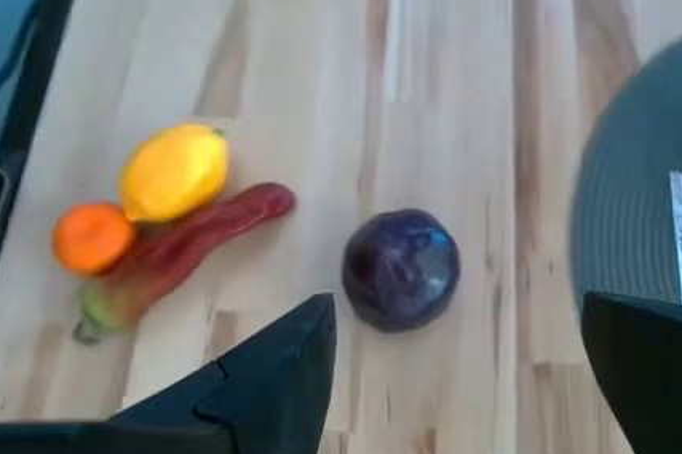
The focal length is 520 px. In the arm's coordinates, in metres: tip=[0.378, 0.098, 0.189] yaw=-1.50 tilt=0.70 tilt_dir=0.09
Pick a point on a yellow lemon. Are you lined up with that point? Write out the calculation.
Yellow lemon: pixel (178, 165)
Spot straight below the gripper: (439, 374)
Offset right in the image ≈ -0.144 m
Offset up in the image ≈ 0.105 m
Image right, in the arm's axes = (cos(yaw), sin(yaw)) = (cos(-1.50), sin(-1.50)) = (0.071, -0.997)
Image up, in the arm's axes = (-sin(yaw), cos(yaw)) = (0.997, 0.071)
Move = offset right × image right + offset up × image up = -0.144 × (0.071, -0.997) + 0.105 × (0.997, 0.071) = (0.094, 0.151) m
Target = tip + move = (0.378, 0.098) + (0.094, 0.151) = (0.472, 0.249) m
Distance to move = √(0.094² + 0.151²) = 0.178 m
Lined up (within 0.02 m)? 0.178 ≥ 0.02, so no
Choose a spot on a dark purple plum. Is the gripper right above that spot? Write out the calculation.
Dark purple plum: pixel (401, 256)
Spot straight below the gripper: (439, 374)
Offset right in the image ≈ -0.020 m
Offset up in the image ≈ 0.053 m
Image right, in the arm's axes = (cos(yaw), sin(yaw)) = (cos(-1.50), sin(-1.50)) = (0.071, -0.997)
Image up, in the arm's axes = (-sin(yaw), cos(yaw)) = (0.997, 0.071)
Move = offset right × image right + offset up × image up = -0.020 × (0.071, -0.997) + 0.053 × (0.997, 0.071) = (0.051, 0.024) m
Target = tip + move = (0.378, 0.098) + (0.051, 0.024) = (0.429, 0.122) m
Distance to move = √(0.051² + 0.024²) = 0.056 m
Lined up (within 0.02 m)? 0.056 ≥ 0.02, so no
